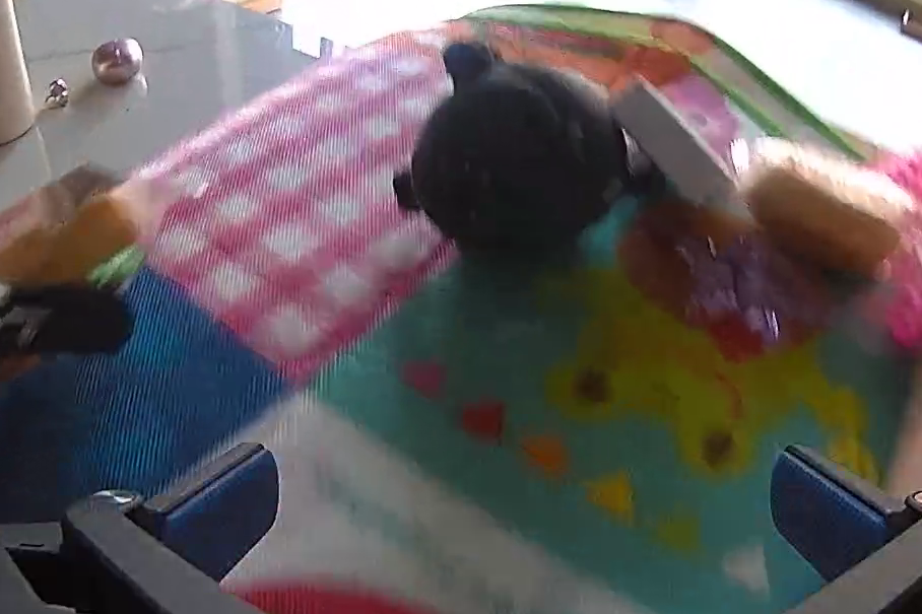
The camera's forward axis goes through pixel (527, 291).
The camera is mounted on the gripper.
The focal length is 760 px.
### Give three numbers, x, y, z, in meters: the position of the black plush toy relative to the camera, with axes x right, y forward, z up.
(-0.001, 0.252, 0.037)

